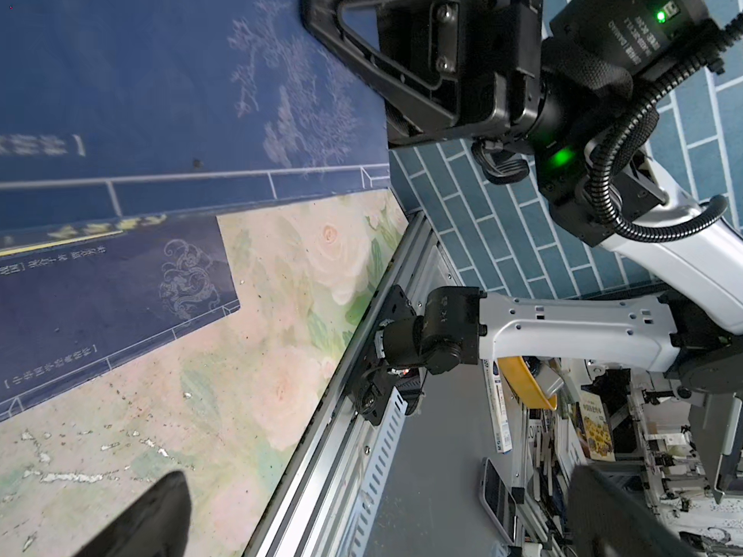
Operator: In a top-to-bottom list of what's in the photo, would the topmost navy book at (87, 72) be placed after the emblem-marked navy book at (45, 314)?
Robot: no
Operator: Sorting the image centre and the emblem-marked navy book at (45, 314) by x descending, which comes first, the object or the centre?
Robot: the centre
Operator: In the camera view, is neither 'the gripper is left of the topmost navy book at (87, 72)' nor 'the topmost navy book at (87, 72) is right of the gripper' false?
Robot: no
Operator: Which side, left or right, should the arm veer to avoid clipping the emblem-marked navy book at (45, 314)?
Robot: right
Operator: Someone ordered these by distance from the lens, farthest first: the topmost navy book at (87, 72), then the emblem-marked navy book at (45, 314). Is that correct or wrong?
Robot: wrong
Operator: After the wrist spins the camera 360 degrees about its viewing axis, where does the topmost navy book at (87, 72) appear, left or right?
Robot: left
